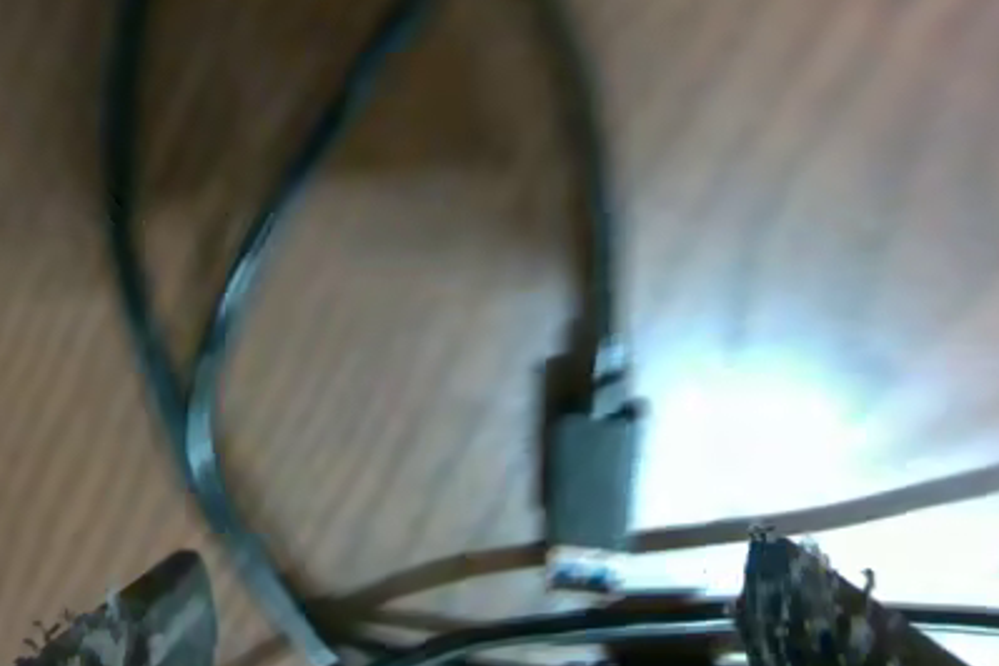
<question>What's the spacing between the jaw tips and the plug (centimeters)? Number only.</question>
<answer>5.0</answer>
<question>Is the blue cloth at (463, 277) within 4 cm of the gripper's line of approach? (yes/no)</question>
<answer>not in frame</answer>
